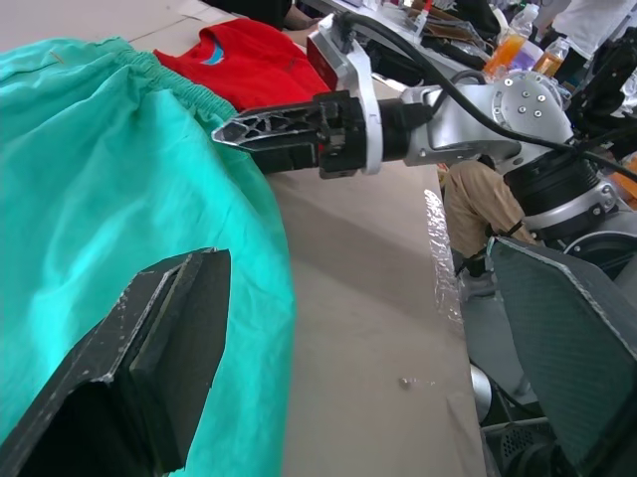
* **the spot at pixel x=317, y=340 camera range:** 232 mm
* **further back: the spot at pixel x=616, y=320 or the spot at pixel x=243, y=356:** The spot at pixel x=243, y=356
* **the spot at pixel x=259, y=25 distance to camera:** 486 mm
